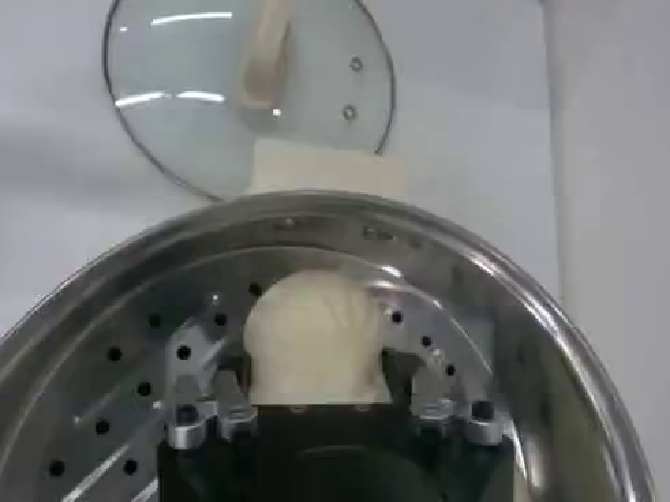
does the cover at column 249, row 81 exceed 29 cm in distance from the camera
Yes.
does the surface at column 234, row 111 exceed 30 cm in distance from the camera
Yes.
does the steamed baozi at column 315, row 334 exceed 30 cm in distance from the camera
No.
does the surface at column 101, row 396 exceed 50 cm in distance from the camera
No.
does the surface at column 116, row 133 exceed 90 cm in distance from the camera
No.
